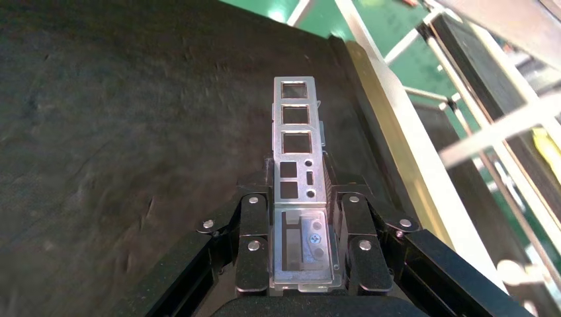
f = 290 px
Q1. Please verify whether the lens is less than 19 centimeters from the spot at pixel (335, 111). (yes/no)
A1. No

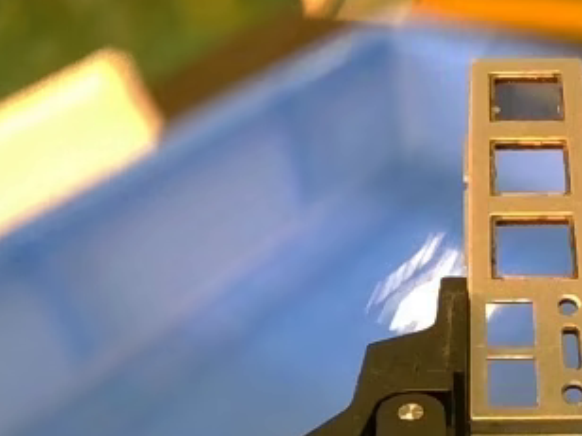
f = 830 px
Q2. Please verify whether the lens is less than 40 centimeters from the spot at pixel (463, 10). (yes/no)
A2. No

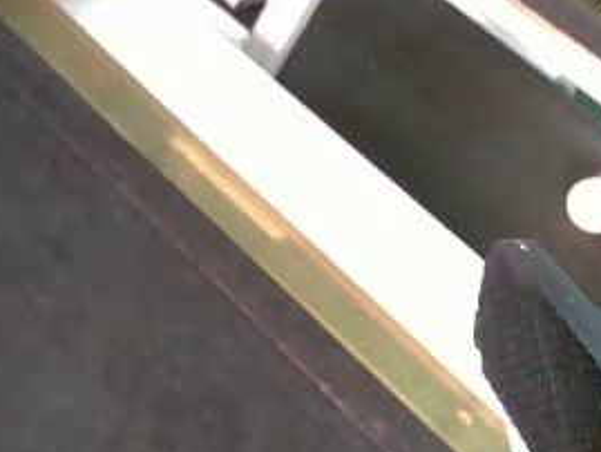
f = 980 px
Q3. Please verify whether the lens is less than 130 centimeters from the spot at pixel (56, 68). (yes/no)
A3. Yes

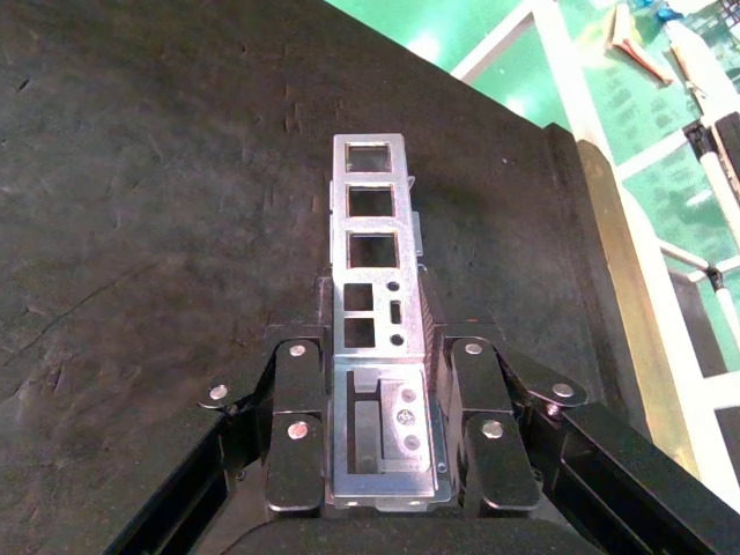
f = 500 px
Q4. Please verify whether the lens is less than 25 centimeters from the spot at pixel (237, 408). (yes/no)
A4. Yes

